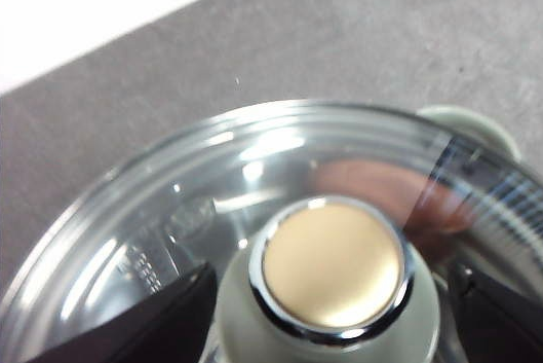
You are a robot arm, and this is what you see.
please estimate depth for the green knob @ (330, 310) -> It's about 126 mm away.
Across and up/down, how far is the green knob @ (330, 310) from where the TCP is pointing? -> Just 0 mm to the left and 5 mm down.
